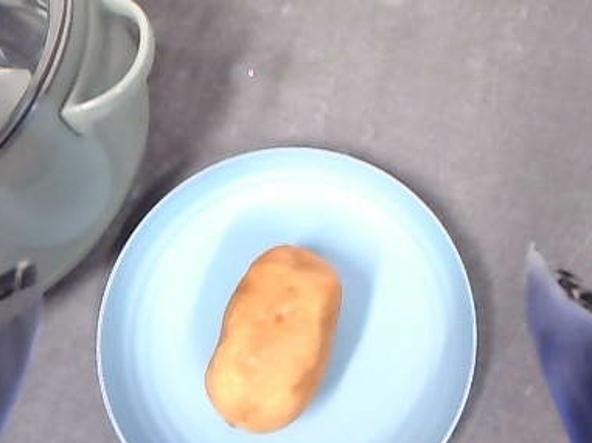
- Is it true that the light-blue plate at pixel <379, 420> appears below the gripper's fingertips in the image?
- Yes.
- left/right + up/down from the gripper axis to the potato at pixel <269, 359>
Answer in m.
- It's 0.008 m to the left and 0.142 m down.
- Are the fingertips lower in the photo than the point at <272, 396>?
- No.
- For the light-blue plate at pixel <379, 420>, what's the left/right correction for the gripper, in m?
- Roughly 0.048 m to the right.
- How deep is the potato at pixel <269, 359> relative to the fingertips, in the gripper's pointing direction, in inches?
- Close to 6.2 in.
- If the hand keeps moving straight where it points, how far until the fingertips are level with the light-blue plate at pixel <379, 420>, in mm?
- Looks like 168 mm.
